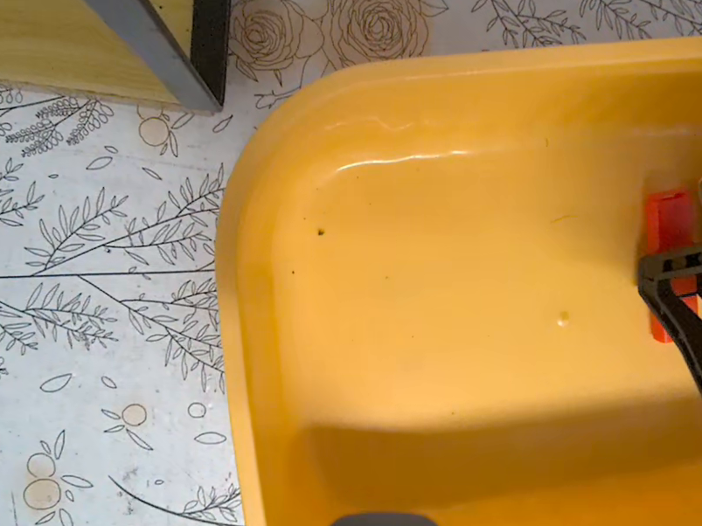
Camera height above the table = 0.221 metres
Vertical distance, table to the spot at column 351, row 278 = 0.000 metres
